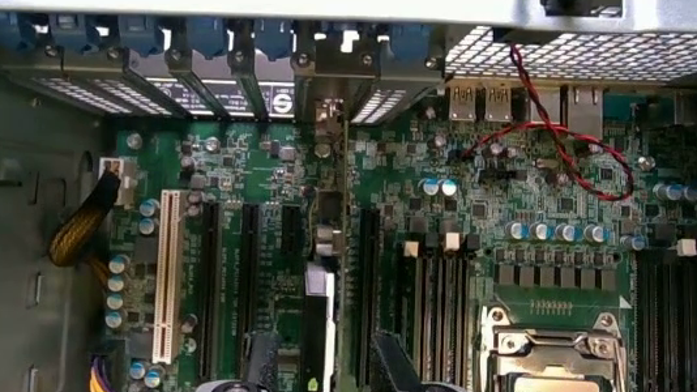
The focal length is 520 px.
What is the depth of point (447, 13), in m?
0.123
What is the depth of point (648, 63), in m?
0.204
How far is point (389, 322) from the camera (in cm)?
26.6
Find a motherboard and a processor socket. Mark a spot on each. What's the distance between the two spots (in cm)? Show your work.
Motherboard: at (517, 284), depth ~ 26.2 cm
Processor socket: at (576, 369), depth ~ 25.5 cm
Gap across the image ~ 4.9 cm
Depth gap = 26.2 - 25.5 = 0.7 cm
Total distance = sqrt(gap across the image**2 + depth gap**2) = sqrt(4.9**2 + 0.7**2) = 4.9 cm
